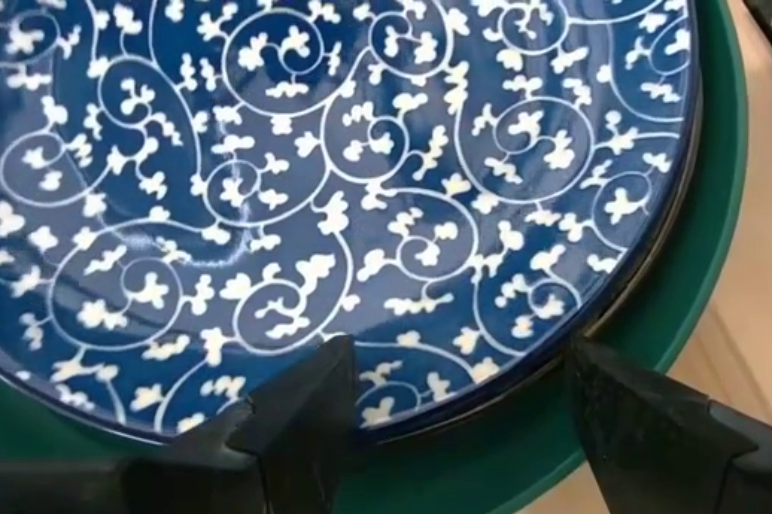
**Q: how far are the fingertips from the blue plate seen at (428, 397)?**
0.6 inches

